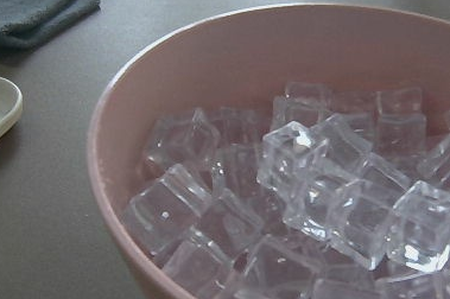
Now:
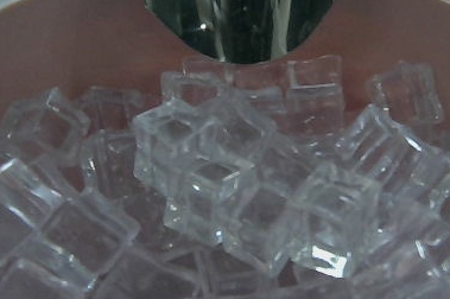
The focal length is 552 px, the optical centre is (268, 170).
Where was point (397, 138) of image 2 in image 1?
out of view
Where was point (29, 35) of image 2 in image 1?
[176, 60]
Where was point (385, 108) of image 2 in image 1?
out of view
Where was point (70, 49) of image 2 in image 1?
[203, 72]
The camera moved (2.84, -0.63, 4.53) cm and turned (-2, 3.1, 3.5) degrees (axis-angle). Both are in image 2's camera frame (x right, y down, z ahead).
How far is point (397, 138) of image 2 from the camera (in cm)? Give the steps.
Same point in image 1: out of view, so can't triangulate
Depth ~ 20.3 cm
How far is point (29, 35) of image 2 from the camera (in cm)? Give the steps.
Same point in image 1: (176, 60)
Lens distortion: small
Without the rotation = (176, 60) rotated by (2, -3.1, -3.5) degrees = (137, 45)
Shift in x = 137 - 29 = 108 px
Pixels from centre = 137 - 268 = -131 px
Depth = (focal length * move right - pixels from centre * move ahead) / shift = (552 * 2.84 - (-131) * 4.53) / 108 = (1567.68 - (-593.43)) / 108 = 2161.11 / 108 = 20.0 cm
